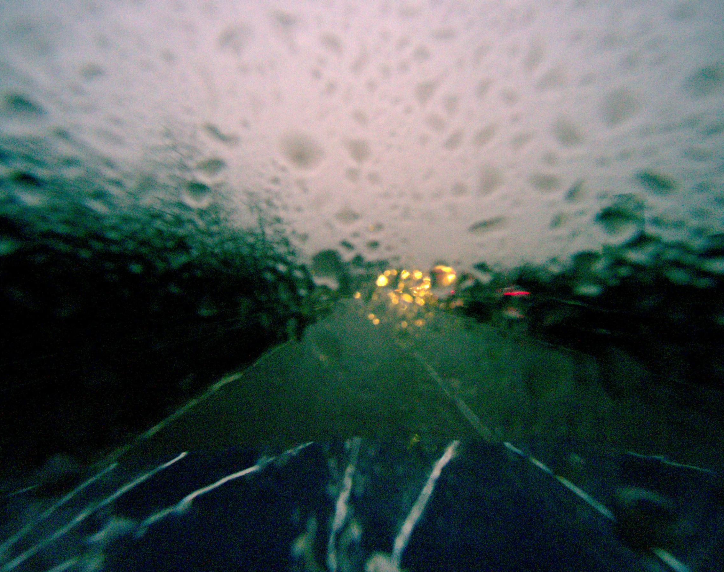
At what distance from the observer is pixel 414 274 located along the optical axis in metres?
3.28

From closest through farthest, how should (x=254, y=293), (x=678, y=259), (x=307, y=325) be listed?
(x=307, y=325)
(x=678, y=259)
(x=254, y=293)

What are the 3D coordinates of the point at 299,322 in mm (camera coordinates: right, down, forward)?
(-3424, 1998, 15853)

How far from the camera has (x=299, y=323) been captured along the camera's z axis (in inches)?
608

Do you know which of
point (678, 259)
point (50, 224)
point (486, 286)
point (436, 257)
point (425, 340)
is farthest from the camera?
point (486, 286)

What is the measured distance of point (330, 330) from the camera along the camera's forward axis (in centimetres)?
1257

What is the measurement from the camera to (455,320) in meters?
15.6

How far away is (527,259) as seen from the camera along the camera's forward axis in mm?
49113

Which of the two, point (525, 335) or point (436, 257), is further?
point (525, 335)

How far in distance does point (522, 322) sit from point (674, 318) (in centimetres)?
720

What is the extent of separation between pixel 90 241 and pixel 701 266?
3676 centimetres

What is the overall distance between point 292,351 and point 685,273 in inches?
988

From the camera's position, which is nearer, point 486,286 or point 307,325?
point 307,325

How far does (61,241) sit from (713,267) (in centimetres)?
3680

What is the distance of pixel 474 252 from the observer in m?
3.16

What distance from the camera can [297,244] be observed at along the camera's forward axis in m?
42.9

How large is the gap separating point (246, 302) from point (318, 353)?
29.5m

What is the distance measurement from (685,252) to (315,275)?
6387cm

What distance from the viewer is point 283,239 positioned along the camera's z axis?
42.7 meters

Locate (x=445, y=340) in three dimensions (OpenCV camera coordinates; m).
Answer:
(2.72, 1.77, 9.45)

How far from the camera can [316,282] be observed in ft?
196

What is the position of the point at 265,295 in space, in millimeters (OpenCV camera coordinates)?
(-12188, 1155, 36408)

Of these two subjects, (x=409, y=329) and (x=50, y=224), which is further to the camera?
(x=50, y=224)
